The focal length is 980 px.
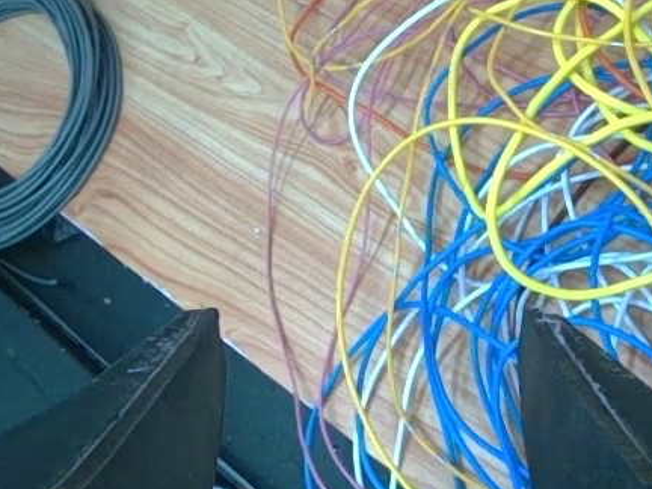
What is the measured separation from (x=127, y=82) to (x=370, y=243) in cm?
13.7

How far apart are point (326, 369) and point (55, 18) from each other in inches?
8.02

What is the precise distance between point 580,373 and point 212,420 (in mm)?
57

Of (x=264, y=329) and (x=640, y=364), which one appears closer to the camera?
(x=640, y=364)

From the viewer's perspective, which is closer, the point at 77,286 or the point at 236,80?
the point at 236,80

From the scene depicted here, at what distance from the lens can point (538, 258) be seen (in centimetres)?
28.0

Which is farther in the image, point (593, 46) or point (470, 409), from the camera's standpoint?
point (470, 409)

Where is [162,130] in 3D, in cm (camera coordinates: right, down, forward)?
(-6.3, -4.4, 37.8)

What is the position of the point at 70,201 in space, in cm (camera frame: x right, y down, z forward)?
(-10.2, -1.7, 39.5)

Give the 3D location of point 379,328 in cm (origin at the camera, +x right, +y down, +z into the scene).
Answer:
(1.7, 2.6, 30.8)

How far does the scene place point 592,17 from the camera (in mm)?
292

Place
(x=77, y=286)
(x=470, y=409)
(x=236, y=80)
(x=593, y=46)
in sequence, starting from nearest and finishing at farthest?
(x=593, y=46) → (x=470, y=409) → (x=236, y=80) → (x=77, y=286)

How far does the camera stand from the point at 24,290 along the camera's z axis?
0.411 metres

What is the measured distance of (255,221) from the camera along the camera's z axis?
34.6cm

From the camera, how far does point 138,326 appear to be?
1.216 ft

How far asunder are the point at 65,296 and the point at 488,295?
0.629 feet

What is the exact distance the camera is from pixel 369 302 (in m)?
0.315

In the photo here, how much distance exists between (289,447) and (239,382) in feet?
0.102

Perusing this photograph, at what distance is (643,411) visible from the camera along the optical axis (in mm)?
98

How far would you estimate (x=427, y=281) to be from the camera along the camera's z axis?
29.6 cm

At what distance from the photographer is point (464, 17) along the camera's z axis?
1.058 ft

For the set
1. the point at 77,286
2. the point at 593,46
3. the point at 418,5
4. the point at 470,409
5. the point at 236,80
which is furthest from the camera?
the point at 77,286

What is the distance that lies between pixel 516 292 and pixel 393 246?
0.047 metres
